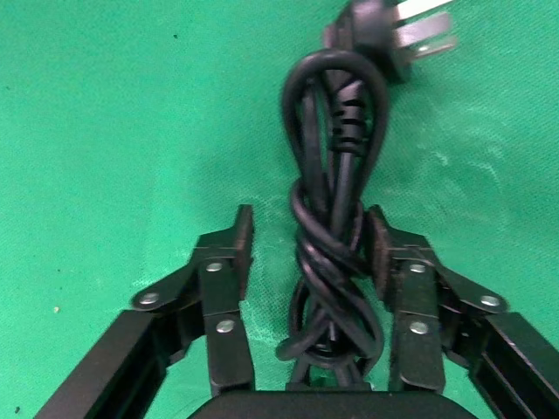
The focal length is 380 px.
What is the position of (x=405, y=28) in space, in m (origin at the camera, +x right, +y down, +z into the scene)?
(0.041, -0.059, 0.122)

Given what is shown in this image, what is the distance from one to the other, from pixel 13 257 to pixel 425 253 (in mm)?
191

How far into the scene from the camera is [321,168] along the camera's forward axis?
0.454ft

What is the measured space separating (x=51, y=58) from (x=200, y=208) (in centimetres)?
9.5

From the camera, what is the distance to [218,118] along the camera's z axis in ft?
0.514

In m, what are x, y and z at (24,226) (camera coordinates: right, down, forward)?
(-0.123, 0.008, 0.184)

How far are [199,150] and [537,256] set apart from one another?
0.452 ft

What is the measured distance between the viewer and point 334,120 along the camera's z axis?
0.440 ft

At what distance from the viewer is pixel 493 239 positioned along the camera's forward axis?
14.1 cm

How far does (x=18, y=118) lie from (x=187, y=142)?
0.276ft

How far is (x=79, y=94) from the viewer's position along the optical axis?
16.9 cm

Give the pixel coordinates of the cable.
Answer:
(335, 227)

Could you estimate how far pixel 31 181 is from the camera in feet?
0.589

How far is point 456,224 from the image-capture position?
0.143 meters

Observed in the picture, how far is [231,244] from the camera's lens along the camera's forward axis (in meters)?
0.132

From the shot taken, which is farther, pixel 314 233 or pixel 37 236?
pixel 37 236
